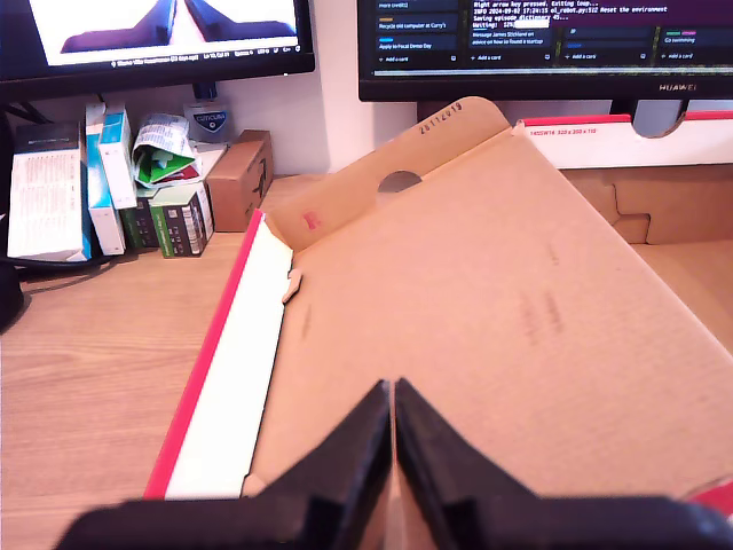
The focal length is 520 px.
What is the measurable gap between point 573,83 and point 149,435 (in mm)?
423

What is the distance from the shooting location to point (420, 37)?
1.448 feet

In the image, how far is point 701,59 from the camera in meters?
0.436

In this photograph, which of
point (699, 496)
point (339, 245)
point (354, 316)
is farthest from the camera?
point (339, 245)

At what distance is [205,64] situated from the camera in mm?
466

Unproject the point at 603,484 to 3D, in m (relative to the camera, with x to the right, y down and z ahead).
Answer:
(0.063, 0.056, 0.148)

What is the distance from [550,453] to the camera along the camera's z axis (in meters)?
0.164

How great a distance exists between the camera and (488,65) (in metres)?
0.448

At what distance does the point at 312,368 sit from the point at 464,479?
0.680 feet

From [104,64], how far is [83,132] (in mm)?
78

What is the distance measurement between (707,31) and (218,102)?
0.463 metres

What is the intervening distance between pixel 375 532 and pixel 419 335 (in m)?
0.154

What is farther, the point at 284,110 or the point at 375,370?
the point at 284,110

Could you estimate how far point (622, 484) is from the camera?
0.145 meters

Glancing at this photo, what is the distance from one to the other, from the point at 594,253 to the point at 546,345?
5.3cm

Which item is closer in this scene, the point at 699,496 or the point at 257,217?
the point at 699,496

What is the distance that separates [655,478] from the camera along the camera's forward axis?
14.1cm

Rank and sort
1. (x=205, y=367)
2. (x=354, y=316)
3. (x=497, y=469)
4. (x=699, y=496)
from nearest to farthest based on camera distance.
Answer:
1. (x=497, y=469)
2. (x=699, y=496)
3. (x=205, y=367)
4. (x=354, y=316)

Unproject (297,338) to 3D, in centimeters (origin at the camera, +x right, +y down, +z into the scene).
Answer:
(-5.1, 3.3, 31.9)

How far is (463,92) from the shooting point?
46.0 cm

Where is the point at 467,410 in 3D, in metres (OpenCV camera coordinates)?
(0.034, 0.048, 0.197)

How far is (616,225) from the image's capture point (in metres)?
0.450

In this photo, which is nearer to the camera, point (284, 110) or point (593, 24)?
point (593, 24)
